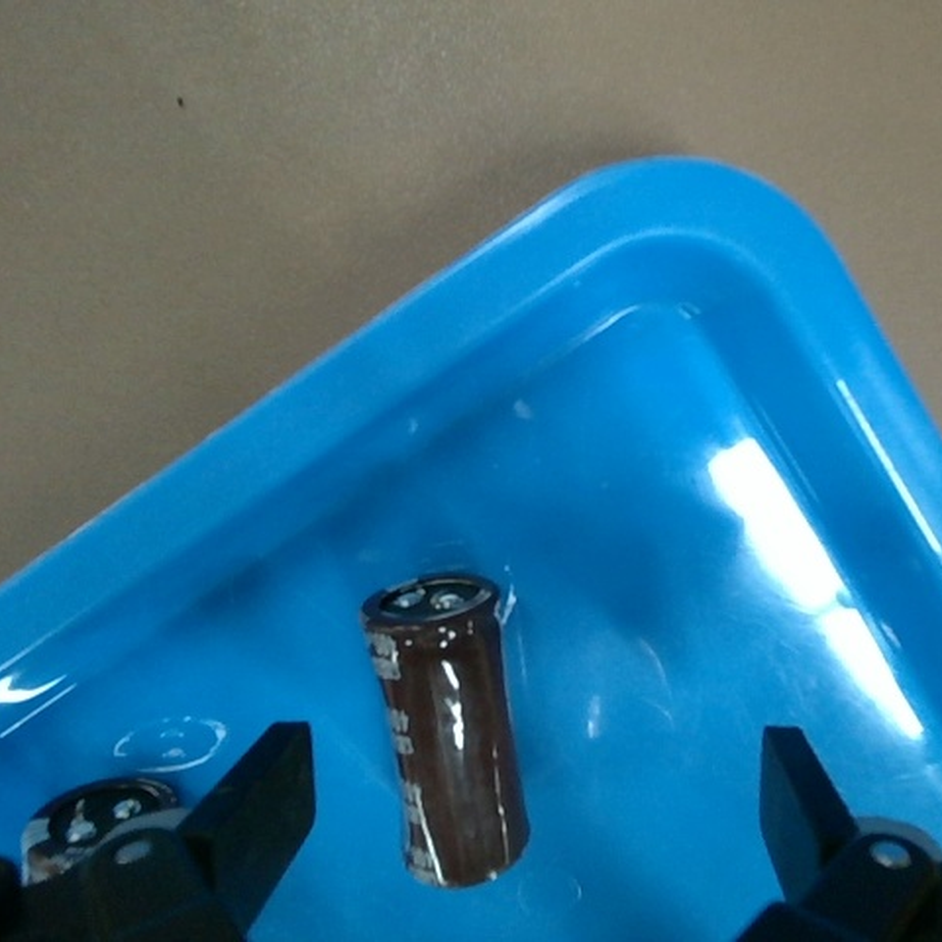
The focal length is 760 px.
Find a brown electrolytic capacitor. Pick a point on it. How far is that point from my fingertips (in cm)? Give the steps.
Where the fingertips would meet: at (537, 767), depth ≈ 16.4 cm
Brown electrolytic capacitor: at (444, 731), depth ≈ 15.3 cm
Forward = object depth − fingertip depth = 15.3 − 16.4 = -1.1 cm
Right of the fingertips ≈ -1.8 cm
Down from the fingertips ≈ -1.1 cm
Total distance = √(forward² + right² + down²) = √((-1.1)² + (-1.8)² + (-1.1)²) = 2.4 cm
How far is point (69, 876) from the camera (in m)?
0.104
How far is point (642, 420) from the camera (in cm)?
17.0
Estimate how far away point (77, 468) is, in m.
0.171
